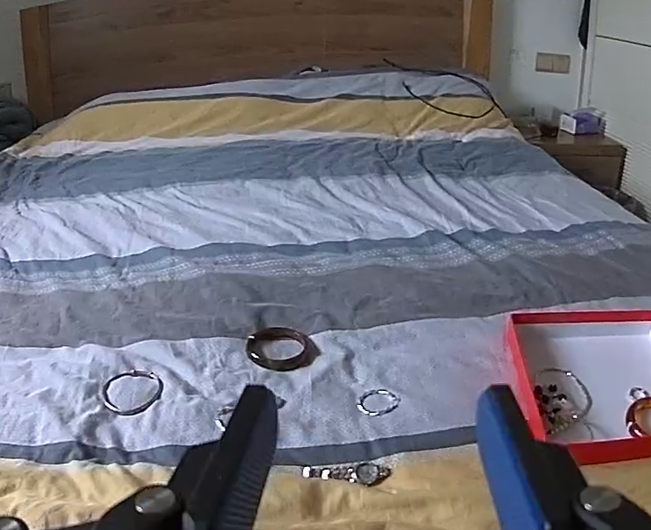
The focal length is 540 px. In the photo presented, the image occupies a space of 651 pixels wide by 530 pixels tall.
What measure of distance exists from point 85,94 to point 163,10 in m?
0.44

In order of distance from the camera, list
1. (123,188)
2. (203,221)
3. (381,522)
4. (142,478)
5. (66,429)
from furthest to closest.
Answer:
(123,188), (203,221), (66,429), (142,478), (381,522)

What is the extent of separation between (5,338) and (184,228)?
385 millimetres

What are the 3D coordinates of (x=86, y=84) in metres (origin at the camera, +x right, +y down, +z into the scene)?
(-0.935, -0.684, 1.849)

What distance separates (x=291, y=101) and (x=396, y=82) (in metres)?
0.37

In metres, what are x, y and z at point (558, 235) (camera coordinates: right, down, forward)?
(0.412, -0.051, 0.889)

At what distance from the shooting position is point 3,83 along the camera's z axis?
6.054 feet

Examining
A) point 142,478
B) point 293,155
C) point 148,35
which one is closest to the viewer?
point 142,478

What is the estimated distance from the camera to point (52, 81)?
183.0cm

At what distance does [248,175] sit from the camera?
1.20 meters

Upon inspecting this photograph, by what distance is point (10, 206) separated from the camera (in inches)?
43.64

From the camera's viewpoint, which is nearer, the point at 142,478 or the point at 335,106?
the point at 142,478

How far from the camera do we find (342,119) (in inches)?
62.49

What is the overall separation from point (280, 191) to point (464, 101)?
88.6 cm

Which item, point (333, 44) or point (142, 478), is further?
point (333, 44)

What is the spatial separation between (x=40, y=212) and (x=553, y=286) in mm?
1014

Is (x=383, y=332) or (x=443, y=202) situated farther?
(x=443, y=202)

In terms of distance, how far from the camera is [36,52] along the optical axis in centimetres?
175.9

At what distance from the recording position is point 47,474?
17.42 inches

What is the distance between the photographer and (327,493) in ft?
1.44

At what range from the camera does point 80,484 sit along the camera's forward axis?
43.4 centimetres

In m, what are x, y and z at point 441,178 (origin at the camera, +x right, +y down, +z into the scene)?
(0.261, -0.195, 1.185)

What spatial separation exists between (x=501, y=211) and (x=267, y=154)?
615mm
